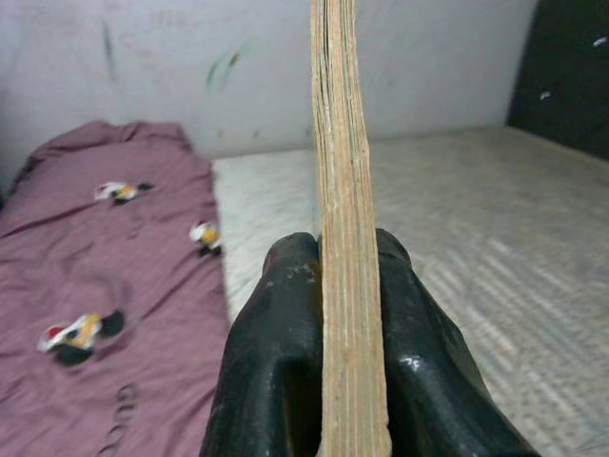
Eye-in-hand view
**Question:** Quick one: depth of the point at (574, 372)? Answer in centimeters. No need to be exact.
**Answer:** about 55 centimeters

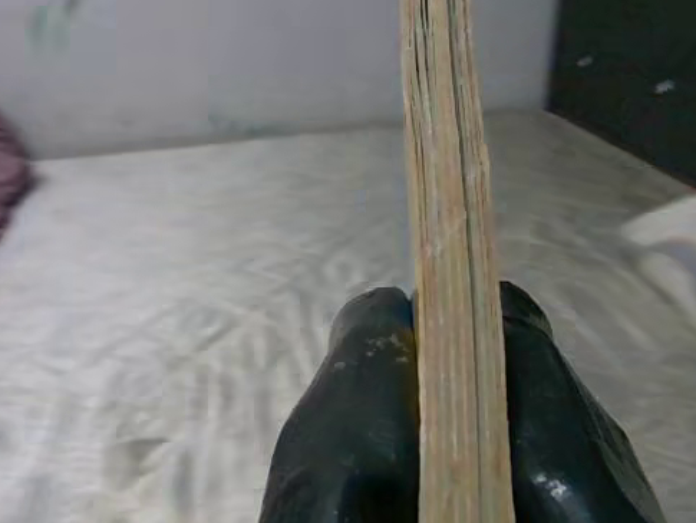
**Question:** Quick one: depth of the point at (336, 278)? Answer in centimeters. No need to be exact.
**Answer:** about 85 centimeters

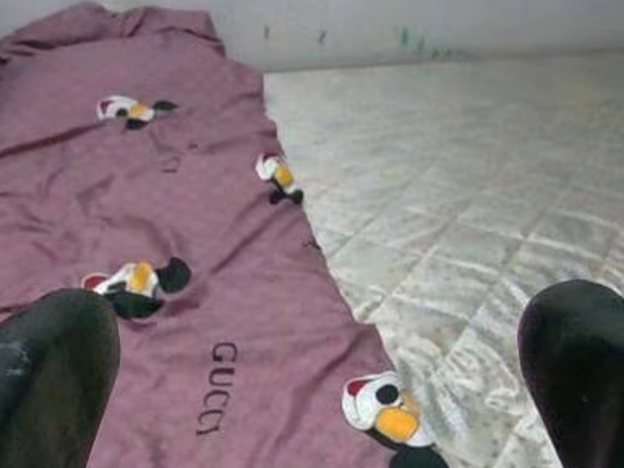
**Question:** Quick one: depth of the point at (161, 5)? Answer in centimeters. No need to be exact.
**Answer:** about 130 centimeters

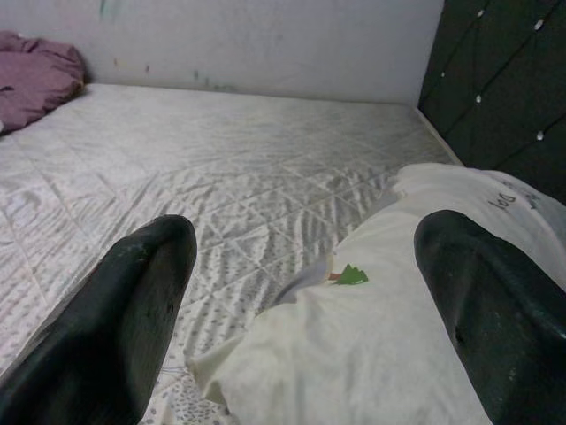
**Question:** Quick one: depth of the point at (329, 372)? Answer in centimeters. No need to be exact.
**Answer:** about 33 centimeters

